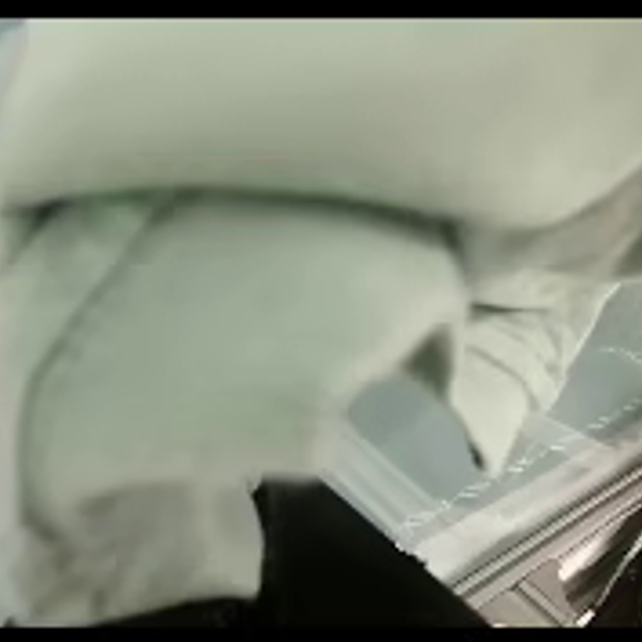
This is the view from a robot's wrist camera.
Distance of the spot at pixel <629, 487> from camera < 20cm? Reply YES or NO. NO
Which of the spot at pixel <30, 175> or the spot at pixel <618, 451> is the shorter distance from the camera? spot at pixel <30, 175>
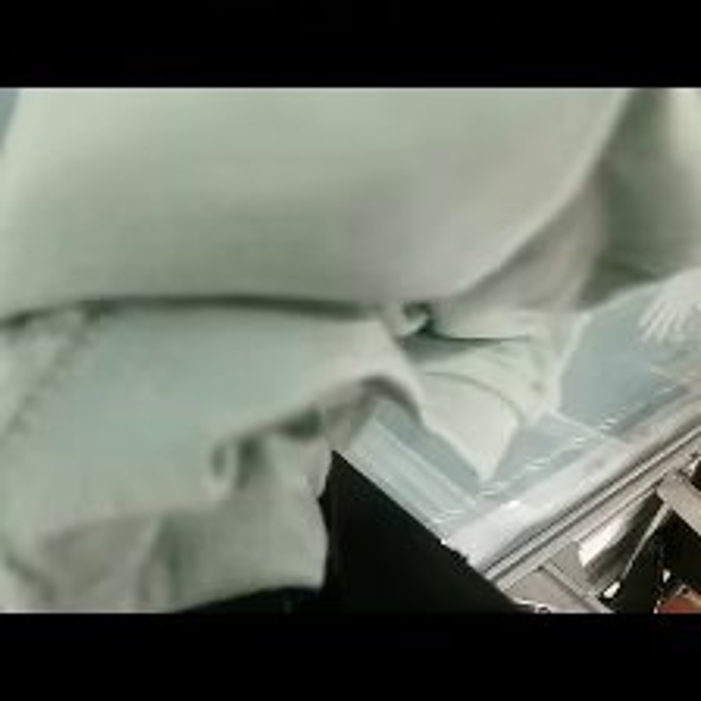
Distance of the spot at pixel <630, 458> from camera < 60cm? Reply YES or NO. YES
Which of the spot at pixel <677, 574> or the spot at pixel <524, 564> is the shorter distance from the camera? spot at pixel <524, 564>
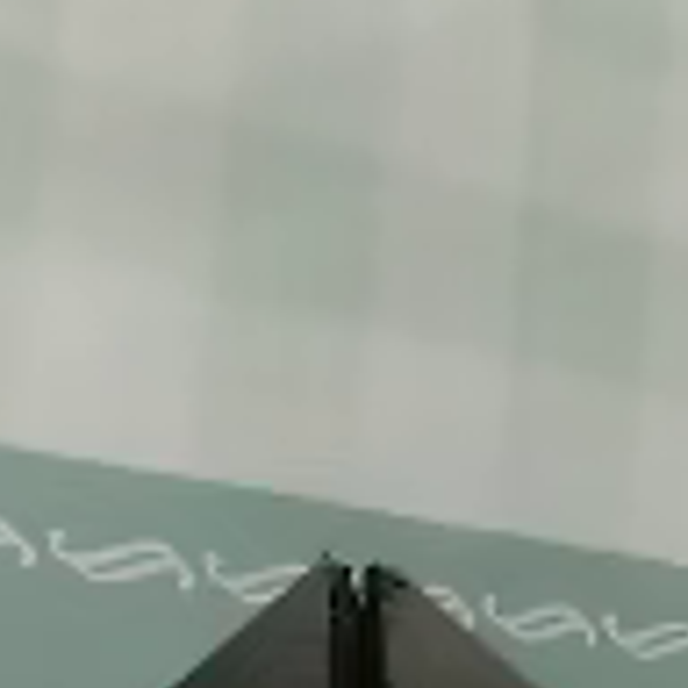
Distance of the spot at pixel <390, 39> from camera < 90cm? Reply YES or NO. YES
